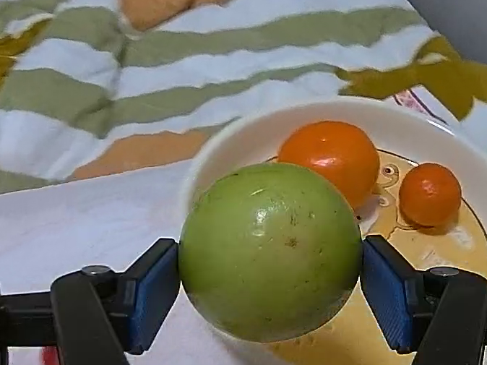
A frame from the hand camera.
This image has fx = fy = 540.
The side of the image the white bowl @ (399, 130) must move toward to reach the green apple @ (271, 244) is the left.
The vertical direction in the picture that takes the white bowl @ (399, 130) to the green apple is down.
toward the green apple, the camera-relative depth direction for the white bowl @ (399, 130): closer
